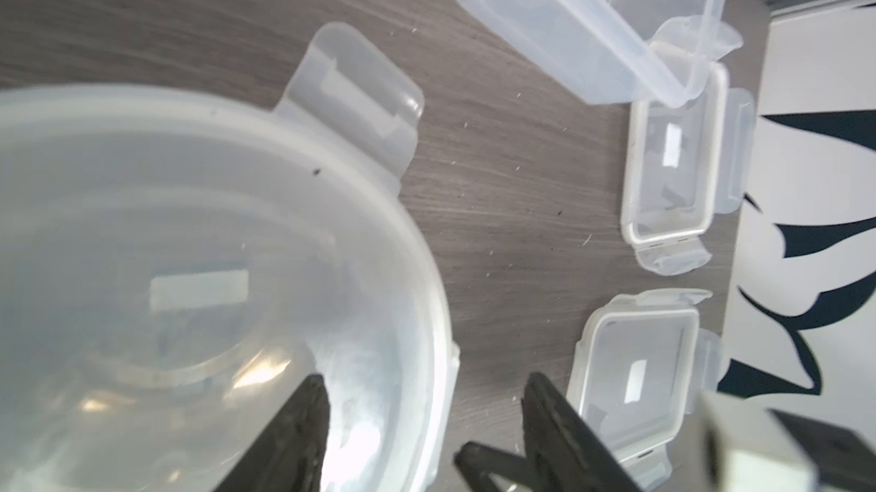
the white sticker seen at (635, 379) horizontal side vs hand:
right
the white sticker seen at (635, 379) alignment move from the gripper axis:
21.7cm right / 22.5cm down
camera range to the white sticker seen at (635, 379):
35.5cm
